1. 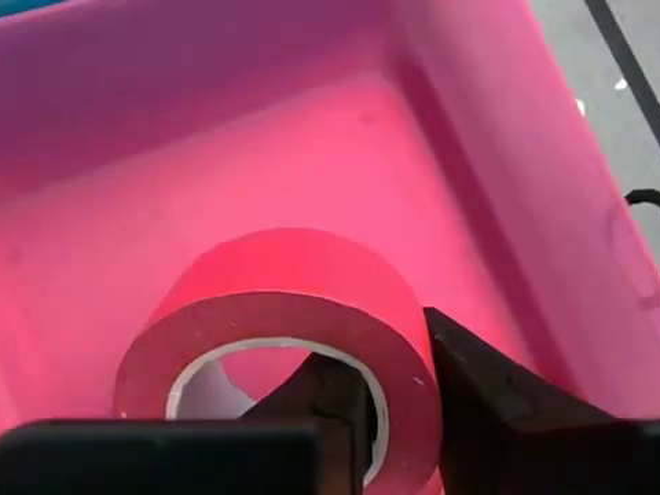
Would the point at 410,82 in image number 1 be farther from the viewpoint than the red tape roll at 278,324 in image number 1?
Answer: Yes.
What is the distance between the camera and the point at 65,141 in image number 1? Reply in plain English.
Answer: The scene depth at the point at 65,141 in image number 1 is 5.2 inches.
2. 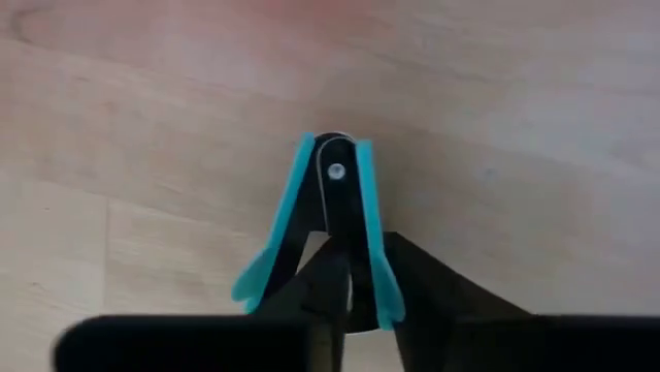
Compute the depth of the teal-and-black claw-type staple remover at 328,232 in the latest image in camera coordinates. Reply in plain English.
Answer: The teal-and-black claw-type staple remover at 328,232 in the latest image appears at a camera distance of 3.9 inches.
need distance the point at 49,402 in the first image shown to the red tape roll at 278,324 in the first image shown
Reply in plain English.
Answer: In the real scene, the point at 49,402 in the first image shown and the red tape roll at 278,324 in the first image shown are separated by 4.4 inches, point to point.
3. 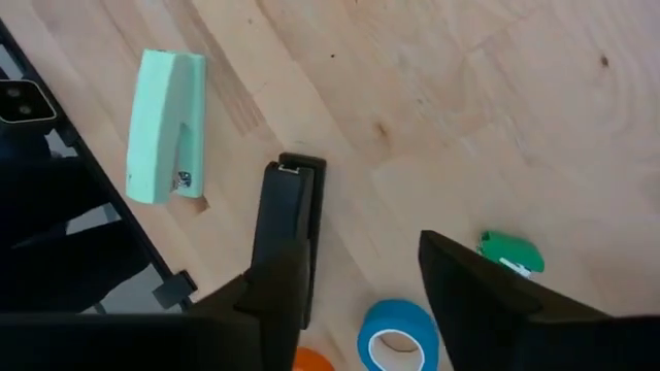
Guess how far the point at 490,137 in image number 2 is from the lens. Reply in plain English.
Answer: The camera is separated from the point at 490,137 in image number 2 by 3.7 inches.
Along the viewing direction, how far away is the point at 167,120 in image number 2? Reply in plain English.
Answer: The scene depth at the point at 167,120 in image number 2 is 4.3 inches.
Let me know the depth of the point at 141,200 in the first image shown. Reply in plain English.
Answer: The z-distance from the camera to the point at 141,200 in the first image shown is 6.1 inches.
